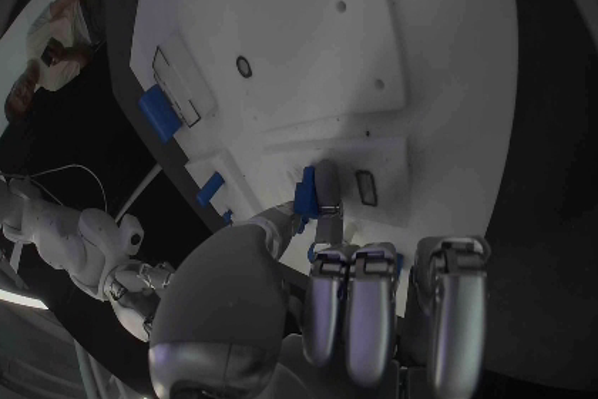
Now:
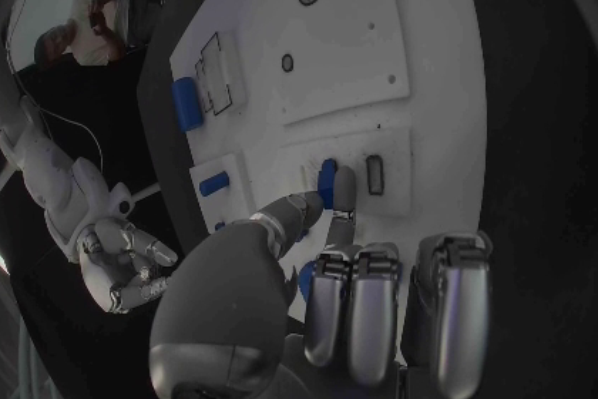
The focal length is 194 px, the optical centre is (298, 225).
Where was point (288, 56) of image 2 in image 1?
[242, 59]
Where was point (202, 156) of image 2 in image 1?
[194, 152]
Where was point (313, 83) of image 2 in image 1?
[280, 89]
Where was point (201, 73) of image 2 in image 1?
[162, 84]
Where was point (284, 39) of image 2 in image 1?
[231, 35]
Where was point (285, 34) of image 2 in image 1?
[231, 32]
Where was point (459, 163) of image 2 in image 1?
[469, 180]
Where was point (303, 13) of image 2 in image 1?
[244, 0]
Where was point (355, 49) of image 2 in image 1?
[323, 43]
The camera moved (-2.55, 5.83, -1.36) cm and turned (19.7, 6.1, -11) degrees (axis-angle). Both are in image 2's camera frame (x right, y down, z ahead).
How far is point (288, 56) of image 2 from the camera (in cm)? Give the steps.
Match in image 1: (242, 59)
Lens distortion: too large to triangulate
Depth ≈ 13.4 cm
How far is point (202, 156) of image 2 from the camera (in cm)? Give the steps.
Match in image 1: (194, 152)
Lens distortion: too large to triangulate
Depth ≈ 28.1 cm
